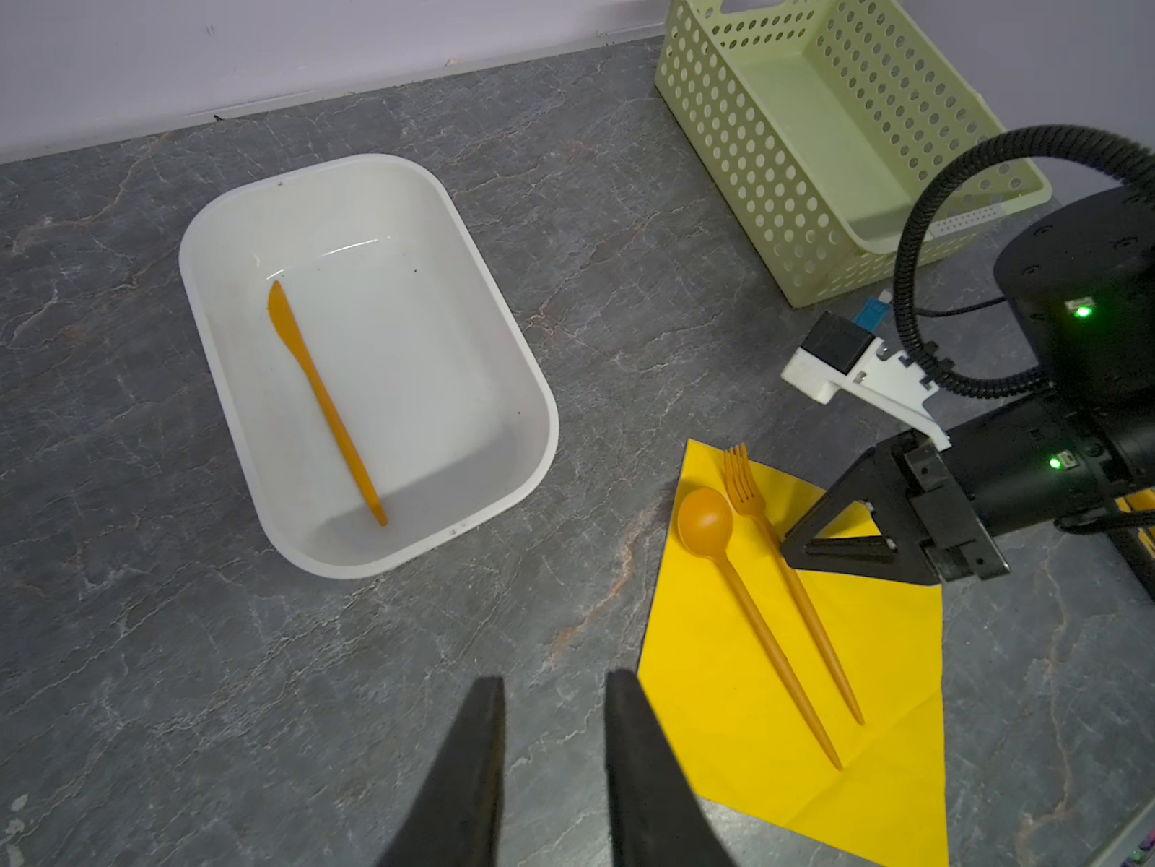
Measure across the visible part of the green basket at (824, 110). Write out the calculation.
True span: about 22.2 cm
Opposite edges: (714, 179), (932, 44)
Span in pixels = sqrt((932 - 714)^2 + (179 - 44)^2) = 256 px
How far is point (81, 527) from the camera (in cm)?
28.9
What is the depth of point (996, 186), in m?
0.417
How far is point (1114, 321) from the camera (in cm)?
18.8
